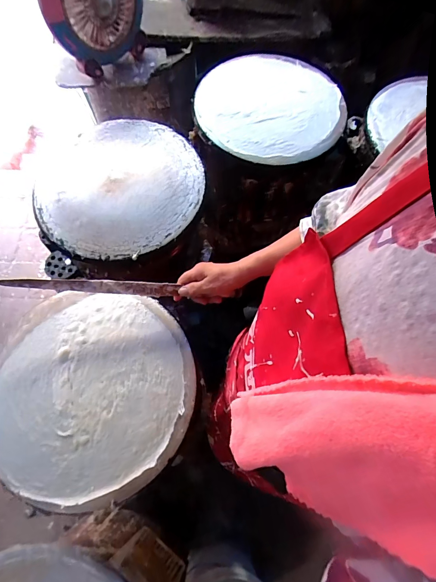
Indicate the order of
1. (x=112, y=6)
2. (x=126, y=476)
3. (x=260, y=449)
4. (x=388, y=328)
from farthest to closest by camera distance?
(x=112, y=6) > (x=126, y=476) > (x=260, y=449) > (x=388, y=328)

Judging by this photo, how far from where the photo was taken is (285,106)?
78.5 cm

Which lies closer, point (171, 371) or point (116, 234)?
point (171, 371)

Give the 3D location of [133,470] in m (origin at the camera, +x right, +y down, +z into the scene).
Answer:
(-0.137, 0.291, 0.510)

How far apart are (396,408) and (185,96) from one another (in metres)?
1.112

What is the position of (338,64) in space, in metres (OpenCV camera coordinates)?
(0.390, -0.731, 1.011)

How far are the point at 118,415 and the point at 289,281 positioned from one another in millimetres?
380

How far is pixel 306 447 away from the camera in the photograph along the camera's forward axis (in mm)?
237

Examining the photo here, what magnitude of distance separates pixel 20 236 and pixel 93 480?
153.5 cm

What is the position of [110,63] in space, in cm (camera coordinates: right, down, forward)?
(-28.4, -60.2, 83.1)

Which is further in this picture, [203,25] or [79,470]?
[203,25]

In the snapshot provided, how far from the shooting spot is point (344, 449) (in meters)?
0.207

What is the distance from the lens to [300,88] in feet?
2.703

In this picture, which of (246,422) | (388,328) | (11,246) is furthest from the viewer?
(11,246)

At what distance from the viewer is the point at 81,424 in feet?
1.714

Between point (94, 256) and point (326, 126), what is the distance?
2.130ft

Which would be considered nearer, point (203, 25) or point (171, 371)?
point (171, 371)

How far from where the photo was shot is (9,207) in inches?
66.31

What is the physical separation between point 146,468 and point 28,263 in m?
1.413

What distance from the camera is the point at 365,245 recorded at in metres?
0.250

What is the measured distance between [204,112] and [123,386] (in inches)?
26.96

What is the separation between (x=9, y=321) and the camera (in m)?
1.567

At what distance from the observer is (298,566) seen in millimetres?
1181
